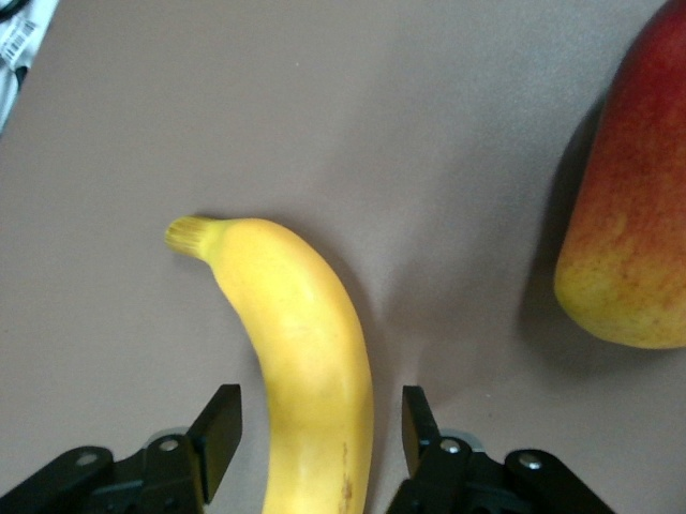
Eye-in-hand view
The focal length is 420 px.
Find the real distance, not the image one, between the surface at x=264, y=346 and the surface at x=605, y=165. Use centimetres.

12.2

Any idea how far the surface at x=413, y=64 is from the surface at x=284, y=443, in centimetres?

15.3

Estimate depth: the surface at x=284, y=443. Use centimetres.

14.4

